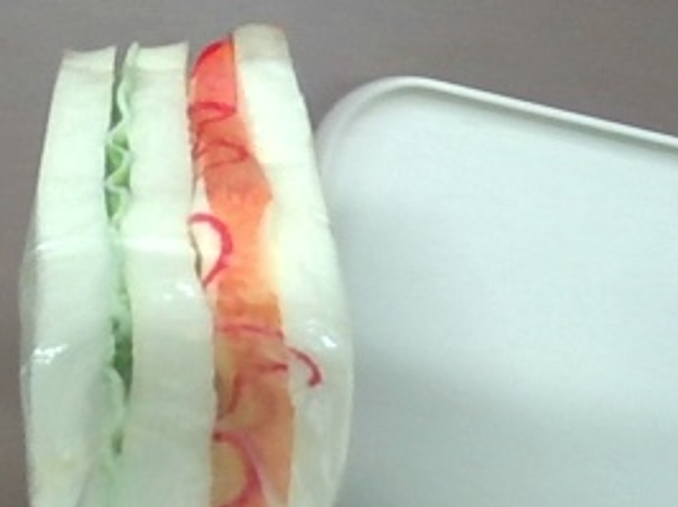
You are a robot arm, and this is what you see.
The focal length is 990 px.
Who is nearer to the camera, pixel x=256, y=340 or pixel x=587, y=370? Pixel x=256, y=340, by the look of it.
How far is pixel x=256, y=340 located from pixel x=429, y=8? About 24.1 cm, straight-line.
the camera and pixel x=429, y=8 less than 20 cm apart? no
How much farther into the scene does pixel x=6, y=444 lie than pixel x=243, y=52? 16.8 cm.
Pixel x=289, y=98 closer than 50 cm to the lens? yes
